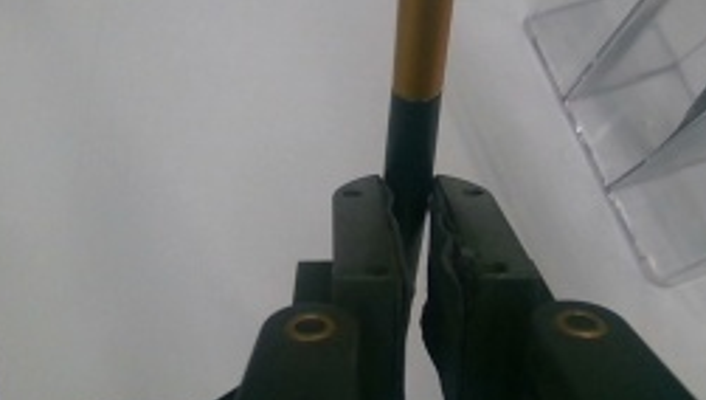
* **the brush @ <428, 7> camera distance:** 83 mm
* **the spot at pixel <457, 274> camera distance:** 81 mm
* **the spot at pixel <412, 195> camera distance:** 103 mm
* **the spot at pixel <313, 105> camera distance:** 252 mm
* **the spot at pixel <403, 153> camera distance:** 98 mm
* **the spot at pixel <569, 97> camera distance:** 249 mm
